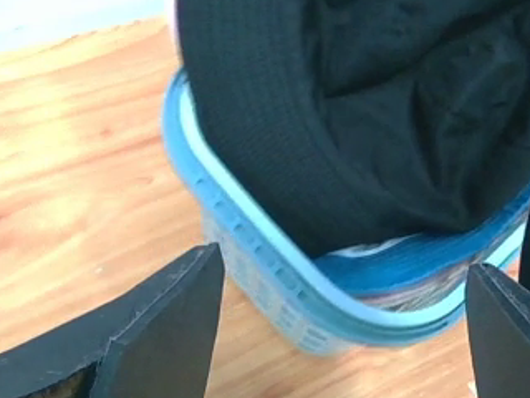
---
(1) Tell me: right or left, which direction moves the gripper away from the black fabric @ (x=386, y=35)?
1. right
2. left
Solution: 2. left
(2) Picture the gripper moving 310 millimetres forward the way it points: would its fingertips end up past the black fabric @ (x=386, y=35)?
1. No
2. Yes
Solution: 2. Yes
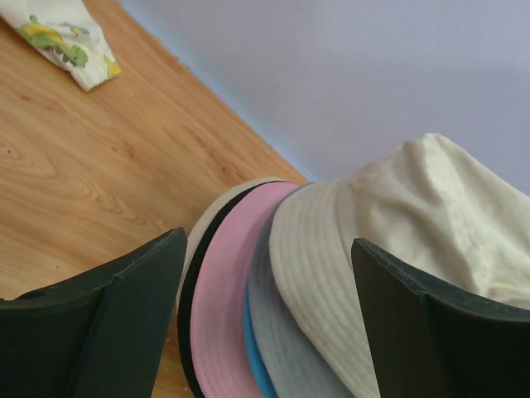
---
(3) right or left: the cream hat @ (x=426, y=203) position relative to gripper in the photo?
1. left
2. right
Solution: 2. right
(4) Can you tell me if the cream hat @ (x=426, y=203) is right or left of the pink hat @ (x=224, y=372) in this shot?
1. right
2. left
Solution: 1. right
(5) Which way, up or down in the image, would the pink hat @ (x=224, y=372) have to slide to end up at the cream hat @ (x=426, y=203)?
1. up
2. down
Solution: 1. up
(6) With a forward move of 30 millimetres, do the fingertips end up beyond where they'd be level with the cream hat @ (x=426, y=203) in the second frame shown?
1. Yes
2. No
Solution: 2. No
